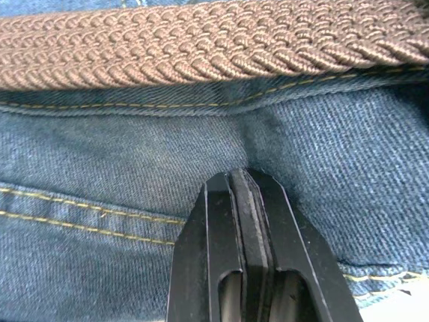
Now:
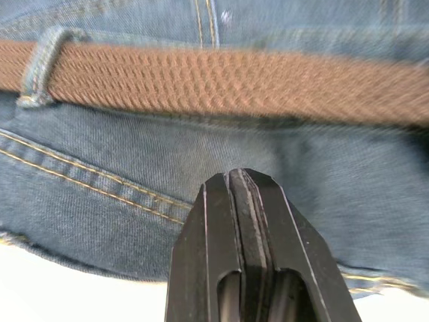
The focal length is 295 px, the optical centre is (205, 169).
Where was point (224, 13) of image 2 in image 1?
out of view
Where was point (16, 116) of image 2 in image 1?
out of view
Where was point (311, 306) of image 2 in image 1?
on the gripper
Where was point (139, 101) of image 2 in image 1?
[30, 77]
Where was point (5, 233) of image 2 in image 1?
out of view
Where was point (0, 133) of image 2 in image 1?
out of view
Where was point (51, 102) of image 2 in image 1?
out of view
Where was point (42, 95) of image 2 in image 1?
out of view
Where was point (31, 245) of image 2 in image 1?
out of view
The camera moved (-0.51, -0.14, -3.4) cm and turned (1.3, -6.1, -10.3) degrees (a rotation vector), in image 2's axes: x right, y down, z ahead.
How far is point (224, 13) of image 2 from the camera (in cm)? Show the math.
Match in image 1: out of view, so can't triangulate
Depth ≈ 12.0 cm
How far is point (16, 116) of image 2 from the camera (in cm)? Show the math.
Match in image 1: out of view, so can't triangulate
Depth ≈ 11.5 cm
